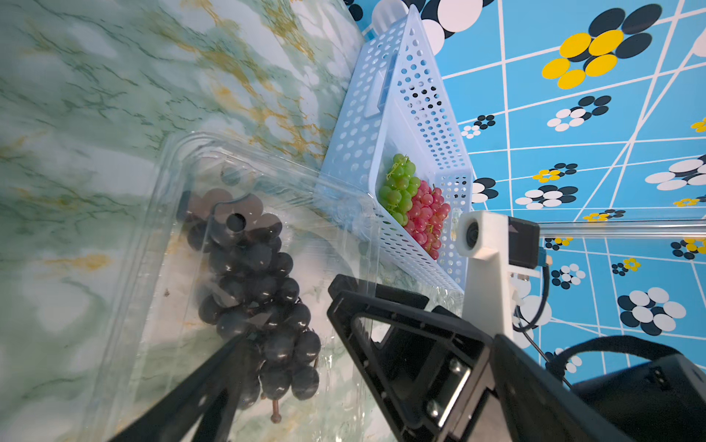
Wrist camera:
L/R offset to the container at <163, 341> from the tips? Left: 0.123 metres.
how far is the container at <163, 341> in front of gripper along the direction its pointing Around 0.038 metres.
